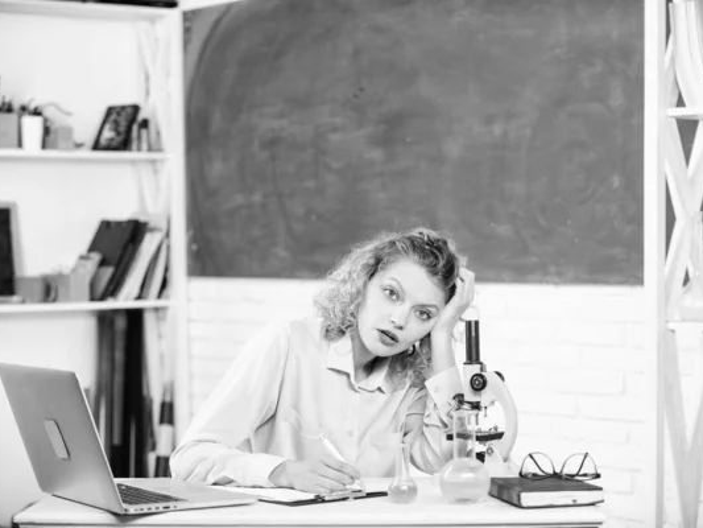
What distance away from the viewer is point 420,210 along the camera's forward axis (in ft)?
13.9

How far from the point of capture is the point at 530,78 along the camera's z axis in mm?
3914

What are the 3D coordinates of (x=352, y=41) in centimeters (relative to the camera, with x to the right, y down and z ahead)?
(0, -79, 445)

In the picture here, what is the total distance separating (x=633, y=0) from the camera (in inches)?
144

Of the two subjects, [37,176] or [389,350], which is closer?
[389,350]

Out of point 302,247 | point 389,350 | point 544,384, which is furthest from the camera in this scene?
point 302,247

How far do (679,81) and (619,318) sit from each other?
792mm

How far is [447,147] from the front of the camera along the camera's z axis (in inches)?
163

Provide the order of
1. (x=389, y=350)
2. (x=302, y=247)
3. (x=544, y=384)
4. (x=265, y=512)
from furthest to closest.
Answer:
(x=302, y=247) > (x=544, y=384) > (x=389, y=350) > (x=265, y=512)

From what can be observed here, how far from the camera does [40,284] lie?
15.6 feet

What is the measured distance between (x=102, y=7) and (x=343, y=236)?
1354 mm

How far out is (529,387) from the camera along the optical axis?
3949mm

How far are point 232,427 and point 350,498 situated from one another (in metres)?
0.45

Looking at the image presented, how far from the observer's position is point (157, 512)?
2.42 m

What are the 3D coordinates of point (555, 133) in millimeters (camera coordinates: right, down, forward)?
(629, -400, 3853)

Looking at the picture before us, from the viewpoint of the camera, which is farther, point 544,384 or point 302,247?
point 302,247

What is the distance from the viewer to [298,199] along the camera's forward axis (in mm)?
4659

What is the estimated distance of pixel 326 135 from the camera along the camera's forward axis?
179 inches

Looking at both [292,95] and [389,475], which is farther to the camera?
[292,95]

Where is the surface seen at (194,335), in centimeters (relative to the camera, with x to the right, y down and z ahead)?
(-63, 29, 505)

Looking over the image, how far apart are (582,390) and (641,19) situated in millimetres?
1119

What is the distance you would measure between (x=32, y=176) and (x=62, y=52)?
515 millimetres

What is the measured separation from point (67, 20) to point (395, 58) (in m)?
1.48
